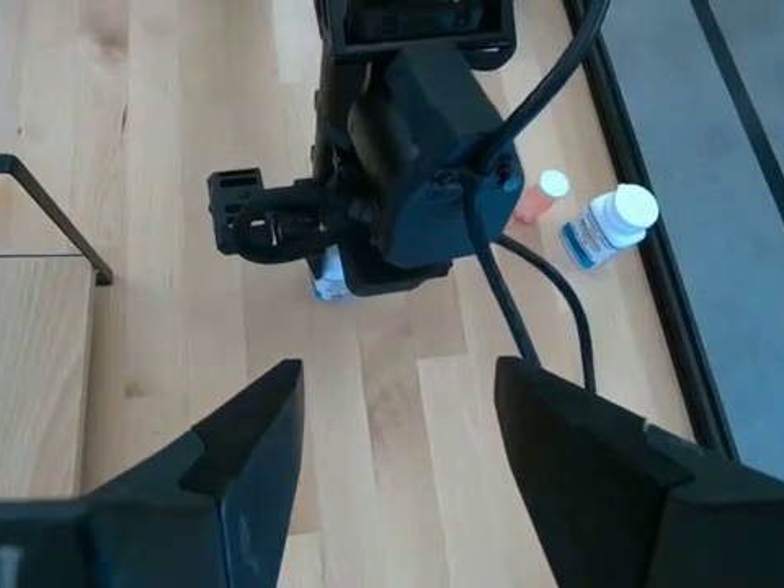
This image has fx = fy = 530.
The approach-axis offset between the TCP and the white bottle located at (x=605, y=231) is 346 mm.
Straight-line range from the fingertips to the small pinkish bottle located at (x=549, y=188): 393 mm.
The horizontal offset in the image from the tool tip to the white bottle located at (x=605, y=231) is 200 mm right.
